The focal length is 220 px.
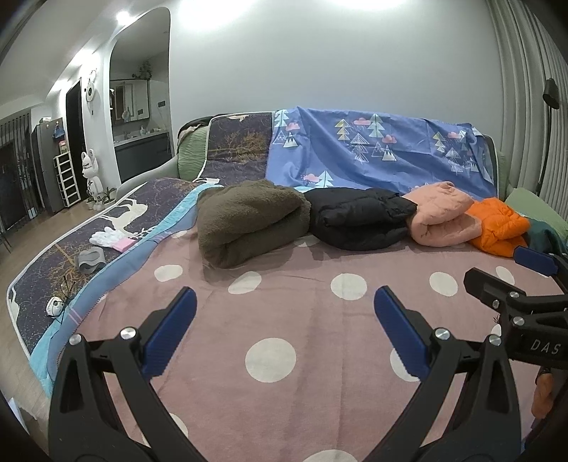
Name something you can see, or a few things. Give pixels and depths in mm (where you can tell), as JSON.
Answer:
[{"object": "blue tree-print sheet", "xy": [383, 149], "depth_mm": 1072}, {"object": "floor lamp", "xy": [549, 117]}, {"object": "pink quilted jacket", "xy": [444, 217], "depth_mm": 433}, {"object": "black puffer jacket", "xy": [359, 217], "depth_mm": 454}, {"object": "brown fleece", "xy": [249, 220], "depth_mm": 455}, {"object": "pink dotted blanket", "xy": [284, 320], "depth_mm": 315}]

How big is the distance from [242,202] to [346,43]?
138.2cm

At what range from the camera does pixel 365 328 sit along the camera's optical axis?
0.949 feet

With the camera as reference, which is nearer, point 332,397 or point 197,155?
point 332,397

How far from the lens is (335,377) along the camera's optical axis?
0.224 m

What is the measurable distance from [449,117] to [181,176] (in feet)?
6.330

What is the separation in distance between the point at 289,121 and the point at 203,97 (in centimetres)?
82.6

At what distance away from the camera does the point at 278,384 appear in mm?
220

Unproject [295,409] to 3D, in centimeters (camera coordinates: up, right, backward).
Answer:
(-21.0, 1.2, -18.8)

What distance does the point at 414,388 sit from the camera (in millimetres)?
185

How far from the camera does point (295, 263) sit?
1.449 feet

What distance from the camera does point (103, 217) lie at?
0.607 m

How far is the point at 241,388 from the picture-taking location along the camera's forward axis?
214mm

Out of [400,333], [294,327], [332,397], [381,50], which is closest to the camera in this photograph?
[400,333]

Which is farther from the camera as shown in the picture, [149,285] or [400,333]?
[149,285]

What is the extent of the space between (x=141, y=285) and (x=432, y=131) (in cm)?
149.2

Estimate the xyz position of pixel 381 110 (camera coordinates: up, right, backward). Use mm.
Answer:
(741, 608, -1162)

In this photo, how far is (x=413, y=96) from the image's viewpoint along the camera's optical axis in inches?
41.96
